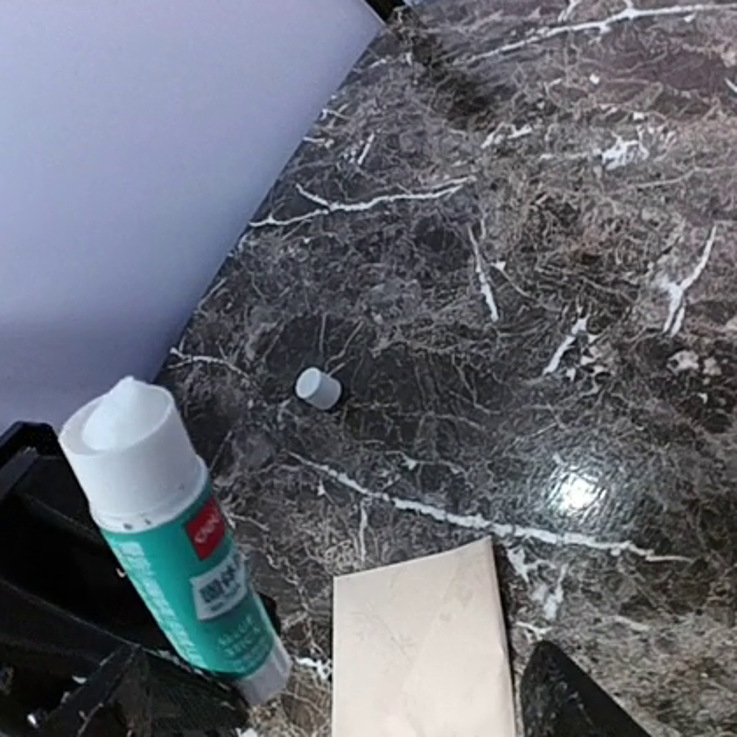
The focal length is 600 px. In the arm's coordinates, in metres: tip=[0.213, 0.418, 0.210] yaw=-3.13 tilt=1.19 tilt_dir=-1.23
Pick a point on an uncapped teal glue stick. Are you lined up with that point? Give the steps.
Uncapped teal glue stick: pixel (167, 537)
Where the gripper would land if lowered vertically: (621, 693)
Offset right in the image: about -0.017 m
Offset up in the image: about 0.021 m
Image right, in the arm's axes = (cos(yaw), sin(yaw)) = (cos(-3.13), sin(-3.13)) = (-1.000, -0.012)
Image up, in the arm's axes = (-sin(yaw), cos(yaw)) = (0.012, -1.000)
Move = offset right * image right + offset up * image up = -0.017 * (-1.000, -0.012) + 0.021 * (0.012, -1.000) = (0.017, -0.021) m
Goal = tip + move = (0.213, 0.418) + (0.017, -0.021) = (0.230, 0.397) m
Length of the move = sqrt(0.017^2 + (-0.021)^2) = 0.027 m
Lined up (within 0.02 m)? 0.027 >= 0.02, so no
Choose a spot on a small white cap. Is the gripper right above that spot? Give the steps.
Small white cap: pixel (318, 390)
Where the gripper would land if lowered vertically: (621, 693)
Offset right in the image: about -0.157 m
Offset up in the image: about 0.218 m
Image right, in the arm's axes = (cos(yaw), sin(yaw)) = (cos(-3.13), sin(-3.13)) = (-1.000, -0.012)
Image up, in the arm's axes = (-sin(yaw), cos(yaw)) = (0.012, -1.000)
Move = offset right * image right + offset up * image up = -0.157 * (-1.000, -0.012) + 0.218 * (0.012, -1.000) = (0.160, -0.216) m
Goal = tip + move = (0.213, 0.418) + (0.160, -0.216) = (0.373, 0.202) m
Length of the move = sqrt(0.160^2 + (-0.216)^2) = 0.269 m
Lined up (within 0.02 m)? 0.269 >= 0.02, so no
